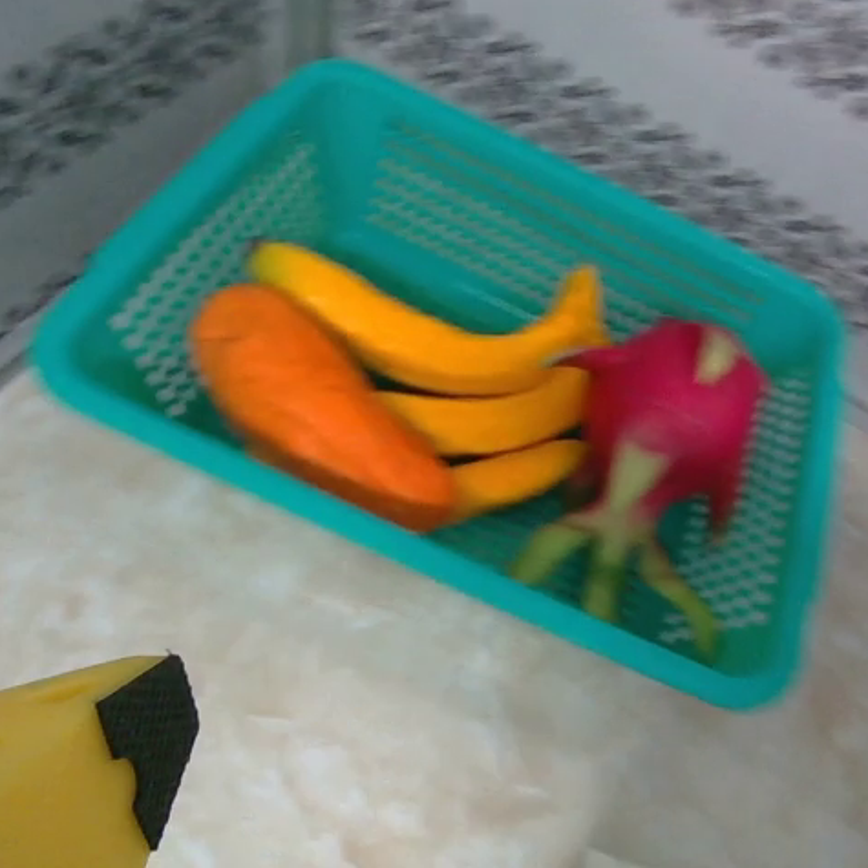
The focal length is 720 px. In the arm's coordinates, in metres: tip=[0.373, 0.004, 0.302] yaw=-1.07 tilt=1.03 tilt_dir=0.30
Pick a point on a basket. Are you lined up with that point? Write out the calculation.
Basket: pixel (346, 163)
Going straight down, the gripper lands at: (342, 817)
Gap right in the image: about -0.057 m
Gap up in the image: about 0.354 m
Image right, in the arm's axes = (cos(yaw), sin(yaw)) = (cos(-1.07), sin(-1.07)) = (0.480, -0.877)
Image up, in the arm's axes = (-sin(yaw), cos(yaw)) = (0.877, 0.480)
Move = gap right * image right + gap up * image up = -0.057 * (0.480, -0.877) + 0.354 * (0.877, 0.480) = (0.283, 0.220) m
Target = tip + move = (0.373, 0.004) + (0.283, 0.220) = (0.656, 0.224) m
Distance to move = sqrt(0.283^2 + 0.220^2) = 0.358 m
Lined up (within 0.02 m)? 0.358 >= 0.02, so no
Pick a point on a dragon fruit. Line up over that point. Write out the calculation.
Dragon fruit: pixel (675, 393)
Going straight down, the gripper lands at: (342, 817)
Gap right in the image: about 0.128 m
Gap up in the image: about 0.193 m
Image right, in the arm's axes = (cos(yaw), sin(yaw)) = (cos(-1.07), sin(-1.07)) = (0.480, -0.877)
Image up, in the arm's axes = (-sin(yaw), cos(yaw)) = (0.877, 0.480)
Move = gap right * image right + gap up * image up = 0.128 * (0.480, -0.877) + 0.193 * (0.877, 0.480) = (0.231, -0.020) m
Target = tip + move = (0.373, 0.004) + (0.231, -0.020) = (0.604, -0.016) m
Distance to move = sqrt(0.231^2 + (-0.020)^2) = 0.232 m
Lined up before moving (within 0.02 m)? 0.232 >= 0.02, so no
